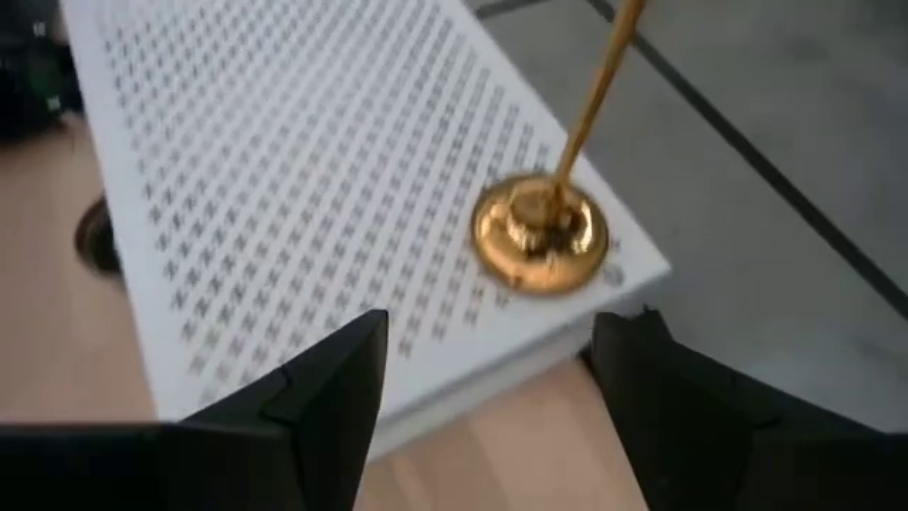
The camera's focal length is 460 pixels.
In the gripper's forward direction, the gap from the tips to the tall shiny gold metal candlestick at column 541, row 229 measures 10 cm.
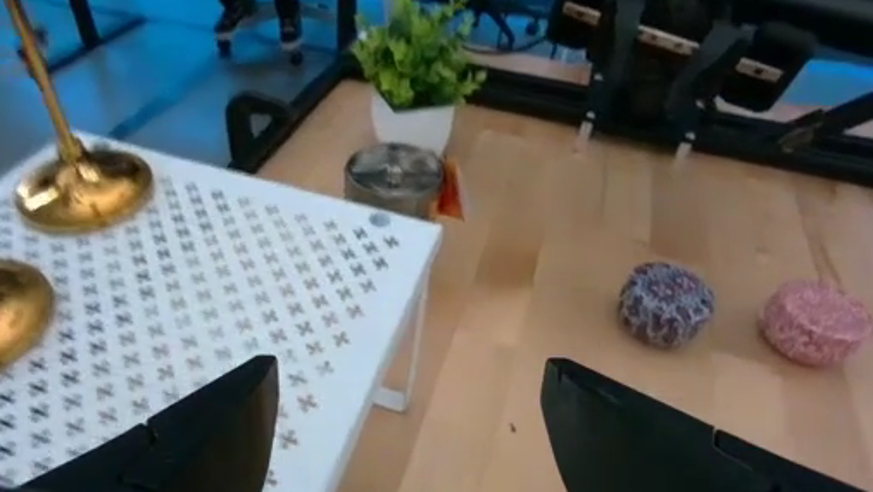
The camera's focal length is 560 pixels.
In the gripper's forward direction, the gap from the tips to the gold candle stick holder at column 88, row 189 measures 18 cm.
